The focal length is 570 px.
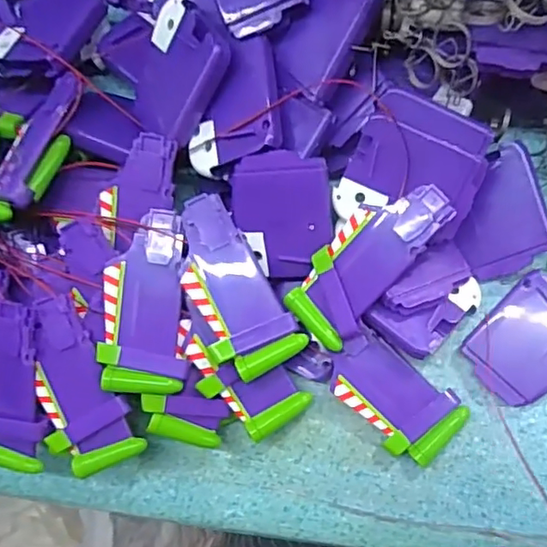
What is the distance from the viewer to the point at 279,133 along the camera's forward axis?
0.288 m

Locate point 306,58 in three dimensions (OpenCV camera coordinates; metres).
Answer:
(0.017, -0.101, 0.291)

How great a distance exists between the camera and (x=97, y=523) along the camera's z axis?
650mm

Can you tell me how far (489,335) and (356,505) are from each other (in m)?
0.114

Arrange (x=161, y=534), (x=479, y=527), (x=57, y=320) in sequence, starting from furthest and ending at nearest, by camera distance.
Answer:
(x=161, y=534) → (x=57, y=320) → (x=479, y=527)

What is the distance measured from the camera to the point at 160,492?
1.036 ft

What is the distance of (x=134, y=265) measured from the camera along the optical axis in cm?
29.3

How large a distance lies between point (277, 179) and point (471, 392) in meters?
0.146

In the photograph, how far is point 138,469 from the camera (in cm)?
32.1

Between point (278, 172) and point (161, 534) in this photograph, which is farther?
point (161, 534)

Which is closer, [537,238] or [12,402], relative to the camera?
[537,238]

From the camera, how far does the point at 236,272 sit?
0.287 metres

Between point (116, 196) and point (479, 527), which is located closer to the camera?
point (479, 527)

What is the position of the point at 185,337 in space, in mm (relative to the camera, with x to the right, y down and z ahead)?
(-44, 34, 296)

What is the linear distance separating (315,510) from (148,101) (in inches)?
9.38

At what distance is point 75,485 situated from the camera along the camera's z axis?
329 millimetres

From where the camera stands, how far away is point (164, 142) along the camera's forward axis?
0.988 ft

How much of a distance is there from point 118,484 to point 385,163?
0.744 feet

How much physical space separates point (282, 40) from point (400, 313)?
0.472ft

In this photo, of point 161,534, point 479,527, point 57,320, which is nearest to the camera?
point 479,527

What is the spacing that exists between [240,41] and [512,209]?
0.156m

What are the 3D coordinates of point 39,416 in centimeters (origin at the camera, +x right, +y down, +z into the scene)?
(-11.8, 7.4, 29.8)

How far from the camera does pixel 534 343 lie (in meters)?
0.269
